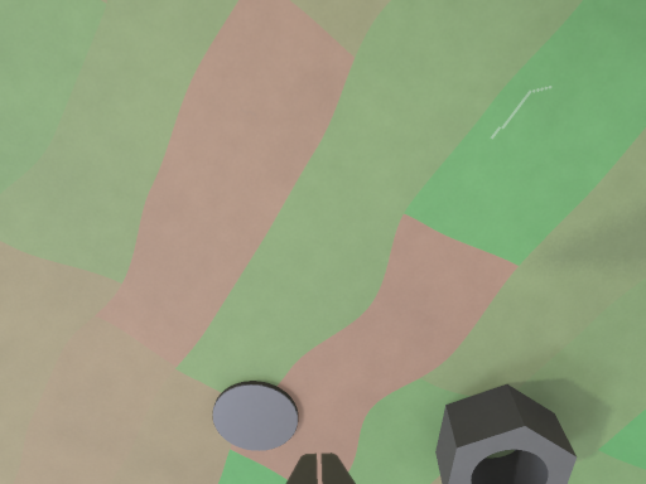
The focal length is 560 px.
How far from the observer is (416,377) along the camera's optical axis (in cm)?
15.9

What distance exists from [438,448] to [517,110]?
101mm

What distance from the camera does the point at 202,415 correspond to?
166mm

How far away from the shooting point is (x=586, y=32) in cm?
11.9

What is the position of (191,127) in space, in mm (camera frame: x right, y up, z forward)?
(-31, 27, 130)

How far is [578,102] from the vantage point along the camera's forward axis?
12.5 centimetres

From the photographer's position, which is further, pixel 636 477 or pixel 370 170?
pixel 636 477

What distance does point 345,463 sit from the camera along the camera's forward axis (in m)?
0.173

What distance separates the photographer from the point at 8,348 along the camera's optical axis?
0.158 meters

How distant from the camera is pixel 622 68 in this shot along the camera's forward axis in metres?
0.122

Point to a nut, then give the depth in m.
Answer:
(500,430), 0.145 m

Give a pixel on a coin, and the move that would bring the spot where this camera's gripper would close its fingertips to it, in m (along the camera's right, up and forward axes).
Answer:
[255,415], offset (-0.019, -0.014, 0.070)

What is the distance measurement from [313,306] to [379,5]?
0.250 ft

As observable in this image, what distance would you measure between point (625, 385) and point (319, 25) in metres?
0.129

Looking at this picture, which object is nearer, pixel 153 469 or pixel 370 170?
pixel 370 170

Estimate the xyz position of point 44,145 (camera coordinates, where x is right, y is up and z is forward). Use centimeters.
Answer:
(-6.6, 2.3, 13.3)

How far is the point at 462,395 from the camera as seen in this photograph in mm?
161

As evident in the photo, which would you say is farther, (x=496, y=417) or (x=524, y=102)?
(x=496, y=417)

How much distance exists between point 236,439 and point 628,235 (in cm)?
12.3
